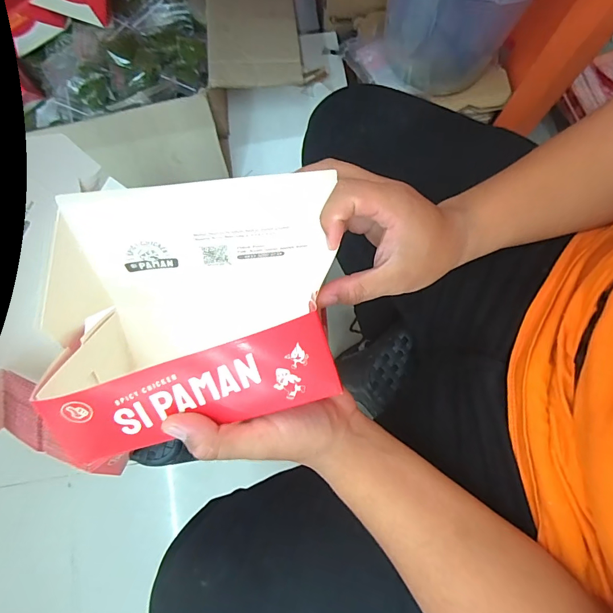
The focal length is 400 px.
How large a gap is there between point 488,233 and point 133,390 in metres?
0.278

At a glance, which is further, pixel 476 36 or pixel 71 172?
pixel 476 36

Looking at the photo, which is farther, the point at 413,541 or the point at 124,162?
the point at 124,162

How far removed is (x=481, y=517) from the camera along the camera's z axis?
11.26 inches

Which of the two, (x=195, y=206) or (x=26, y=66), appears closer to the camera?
(x=195, y=206)

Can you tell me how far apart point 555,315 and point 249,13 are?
27.80 inches

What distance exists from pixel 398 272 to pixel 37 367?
35.3 centimetres

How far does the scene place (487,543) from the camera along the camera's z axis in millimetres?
270

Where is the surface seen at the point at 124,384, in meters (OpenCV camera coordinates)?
(-0.106, 0.045, 0.230)

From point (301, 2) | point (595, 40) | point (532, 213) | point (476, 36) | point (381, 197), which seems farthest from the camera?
point (301, 2)

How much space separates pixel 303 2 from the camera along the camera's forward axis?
897 mm

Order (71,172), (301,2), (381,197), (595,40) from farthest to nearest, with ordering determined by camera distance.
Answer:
1. (301,2)
2. (595,40)
3. (71,172)
4. (381,197)

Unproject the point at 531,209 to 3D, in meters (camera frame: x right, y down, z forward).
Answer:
(0.177, -0.076, 0.311)

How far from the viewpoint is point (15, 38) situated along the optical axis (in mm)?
689

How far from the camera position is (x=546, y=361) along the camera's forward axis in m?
0.313

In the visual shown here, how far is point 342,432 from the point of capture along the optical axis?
28.0 centimetres

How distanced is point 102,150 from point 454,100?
2.071ft

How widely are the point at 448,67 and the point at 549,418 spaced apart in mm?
654

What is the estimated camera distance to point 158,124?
0.670 meters

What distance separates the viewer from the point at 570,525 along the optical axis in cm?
29.5

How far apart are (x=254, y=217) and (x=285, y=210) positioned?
0.075 feet

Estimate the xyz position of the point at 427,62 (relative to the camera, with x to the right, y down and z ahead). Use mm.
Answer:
(218, -437, 710)

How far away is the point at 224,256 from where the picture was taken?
1.008ft
